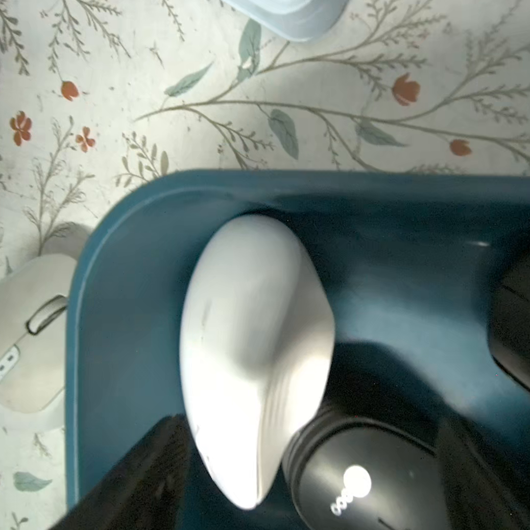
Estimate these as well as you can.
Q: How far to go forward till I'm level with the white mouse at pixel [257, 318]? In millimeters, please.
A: Approximately 27 mm.
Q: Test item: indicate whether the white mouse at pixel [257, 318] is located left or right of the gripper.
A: Left.
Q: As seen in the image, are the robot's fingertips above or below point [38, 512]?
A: Above.
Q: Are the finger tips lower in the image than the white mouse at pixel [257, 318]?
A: Yes.
